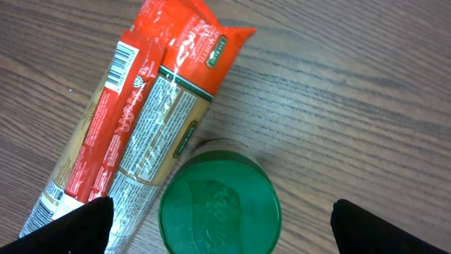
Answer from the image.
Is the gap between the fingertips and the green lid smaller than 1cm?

no

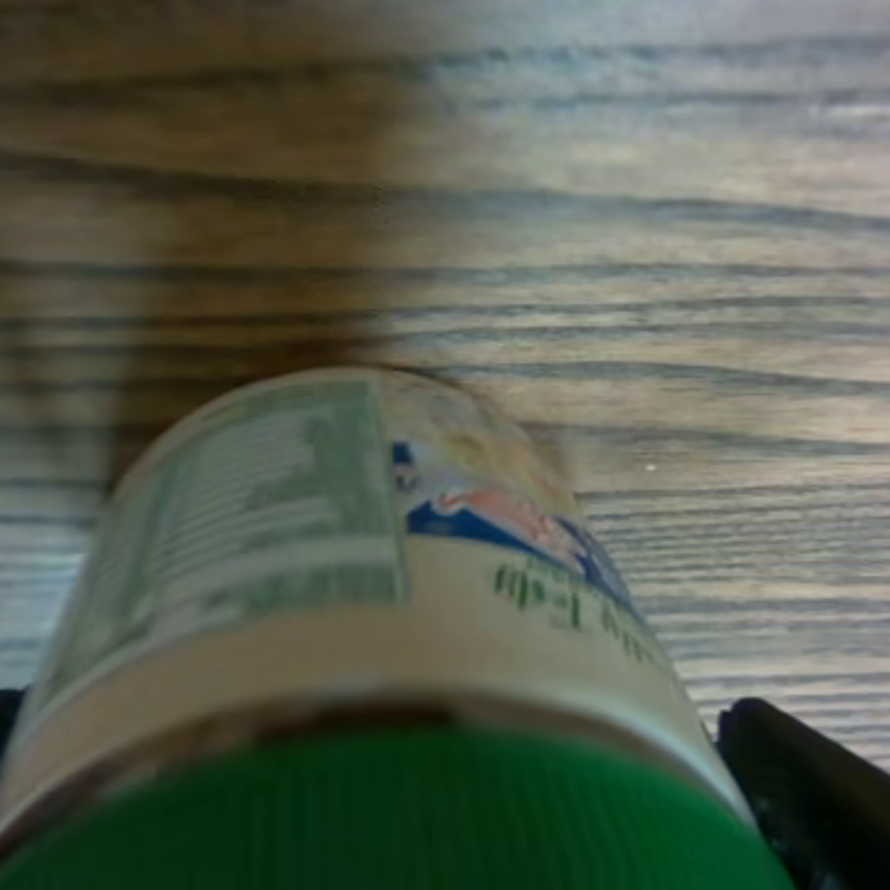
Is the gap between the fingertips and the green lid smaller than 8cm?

yes

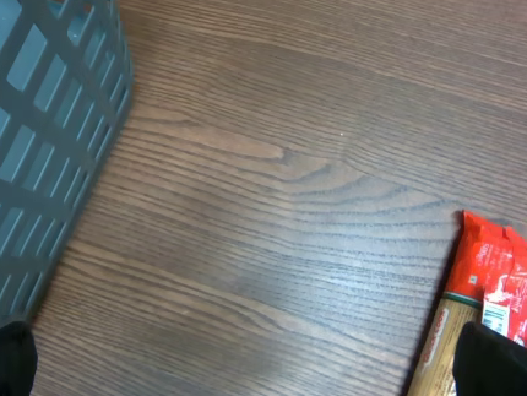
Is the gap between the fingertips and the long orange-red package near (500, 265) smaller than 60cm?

yes

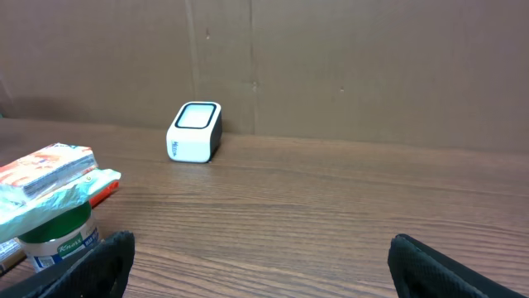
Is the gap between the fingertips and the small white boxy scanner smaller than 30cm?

no

